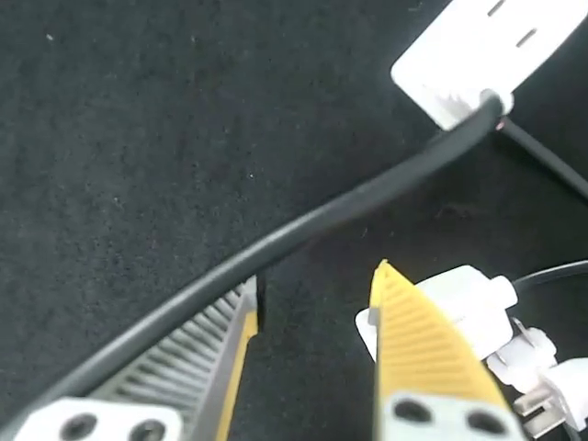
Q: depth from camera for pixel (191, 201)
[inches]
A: I'd say 5.8 inches.
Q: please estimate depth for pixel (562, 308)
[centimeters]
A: The depth is 16.3 centimeters.
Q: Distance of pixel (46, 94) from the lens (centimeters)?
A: Approximately 13.7 centimeters.
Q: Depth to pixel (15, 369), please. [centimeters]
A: Maybe 16.4 centimeters.
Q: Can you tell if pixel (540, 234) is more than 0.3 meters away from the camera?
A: no
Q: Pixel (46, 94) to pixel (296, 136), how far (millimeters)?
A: Approximately 83 millimeters.
